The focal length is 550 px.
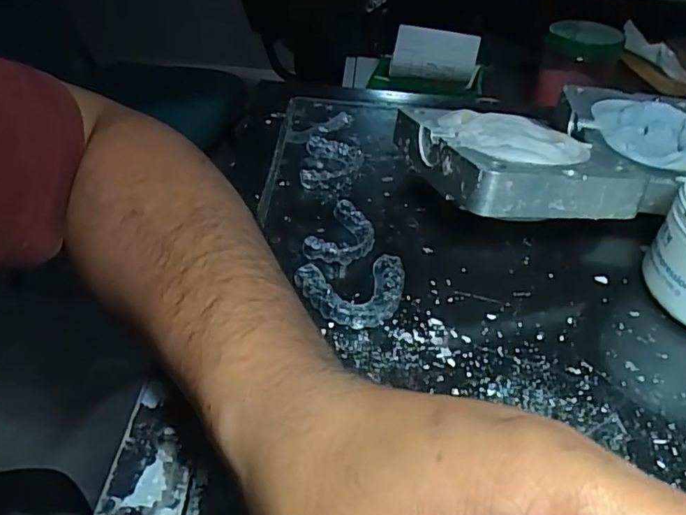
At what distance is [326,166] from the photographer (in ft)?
1.30

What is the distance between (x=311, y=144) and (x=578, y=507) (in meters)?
0.34

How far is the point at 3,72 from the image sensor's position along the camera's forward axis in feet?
0.85

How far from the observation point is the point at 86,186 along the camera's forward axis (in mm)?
263

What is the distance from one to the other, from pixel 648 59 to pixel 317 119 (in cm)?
61.1

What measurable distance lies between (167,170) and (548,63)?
66.0cm

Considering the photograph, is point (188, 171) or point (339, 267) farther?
point (339, 267)

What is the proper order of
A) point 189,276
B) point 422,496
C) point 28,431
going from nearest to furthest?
point 422,496, point 189,276, point 28,431

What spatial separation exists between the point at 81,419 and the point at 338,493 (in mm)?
1088

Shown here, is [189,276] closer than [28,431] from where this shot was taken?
Yes

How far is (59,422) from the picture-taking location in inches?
41.59

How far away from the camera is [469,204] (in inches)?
11.74

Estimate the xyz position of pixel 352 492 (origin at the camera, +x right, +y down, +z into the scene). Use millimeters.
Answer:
(2, 53, 127)

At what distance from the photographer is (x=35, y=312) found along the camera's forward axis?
46.26 inches

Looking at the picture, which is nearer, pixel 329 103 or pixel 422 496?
pixel 422 496

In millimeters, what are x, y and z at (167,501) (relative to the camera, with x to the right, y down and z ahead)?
(-69, 95, 219)

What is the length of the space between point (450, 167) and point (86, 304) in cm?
106.5

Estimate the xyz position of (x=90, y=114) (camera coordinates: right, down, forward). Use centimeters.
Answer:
(-13.6, -7.7, 29.4)

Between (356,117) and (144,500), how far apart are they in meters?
0.33

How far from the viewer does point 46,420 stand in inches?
41.54

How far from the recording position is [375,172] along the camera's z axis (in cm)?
40.0

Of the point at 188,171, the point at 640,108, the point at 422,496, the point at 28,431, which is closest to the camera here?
the point at 422,496

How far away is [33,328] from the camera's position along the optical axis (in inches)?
45.69
